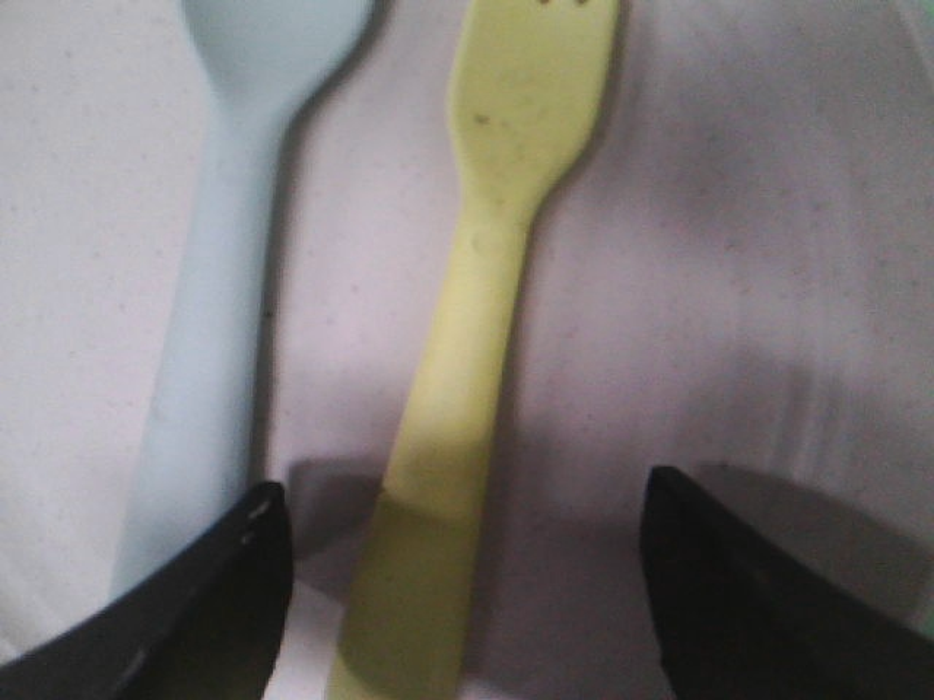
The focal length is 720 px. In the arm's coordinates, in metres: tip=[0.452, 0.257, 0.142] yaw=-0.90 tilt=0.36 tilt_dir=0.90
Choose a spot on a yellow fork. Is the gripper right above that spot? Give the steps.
Yellow fork: pixel (533, 57)
Going straight down, the gripper lands at: (482, 525)
Error right in the image ≈ 0.010 m
Error up in the image ≈ 0.077 m
Image right, in the arm's axes = (cos(yaw), sin(yaw)) = (cos(-0.90), sin(-0.90)) = (0.622, -0.783)
Image up, in the arm's axes = (-sin(yaw), cos(yaw)) = (0.783, 0.622)
Move = error right × image right + error up × image up = 0.010 × (0.622, -0.783) + 0.077 × (0.783, 0.622) = (0.067, 0.040) m
Target = tip + move = (0.452, 0.257) + (0.067, 0.040) = (0.519, 0.297) m
Length of the move = √(0.067² + 0.040²) = 0.078 m
Lined up (within 0.02 m)? 0.078 ≥ 0.02, so no
